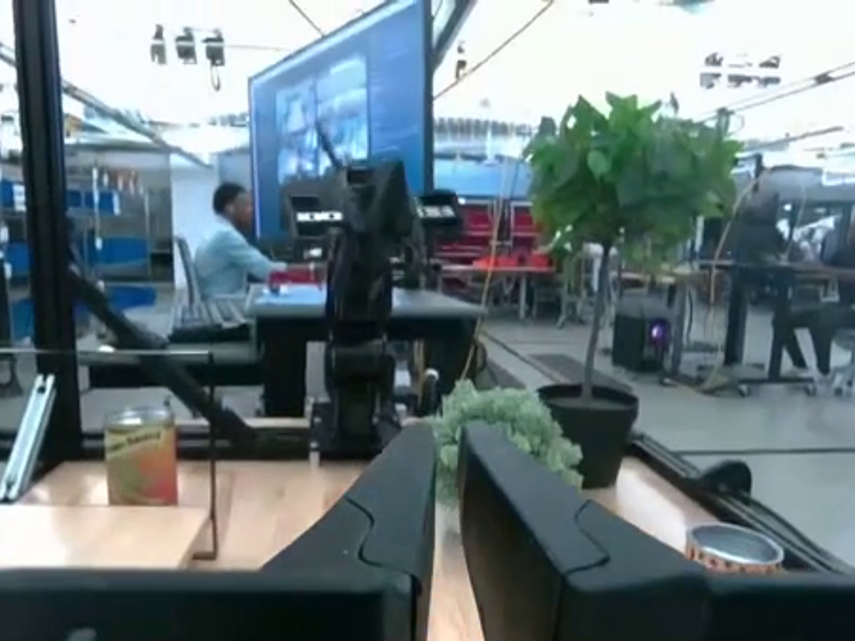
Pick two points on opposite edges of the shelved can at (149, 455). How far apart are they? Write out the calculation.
Real span ≈ 6.5 cm
Edge pixels: (104, 455), (176, 455)
Apparent span = 176 − 104 = 72 px
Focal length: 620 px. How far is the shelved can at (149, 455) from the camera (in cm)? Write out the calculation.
Depth = focal length × real span ÷ apparent span = 620 × 6.5 ÷ 72 = 56.0 cm
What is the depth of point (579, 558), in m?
0.062
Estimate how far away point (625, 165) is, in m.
0.588
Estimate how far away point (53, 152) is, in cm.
68.4
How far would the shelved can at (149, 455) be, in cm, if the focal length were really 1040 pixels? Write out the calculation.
Depth = focal length × real span ÷ apparent span = 1040 × 6.5 ÷ 72 = 93.9 cm
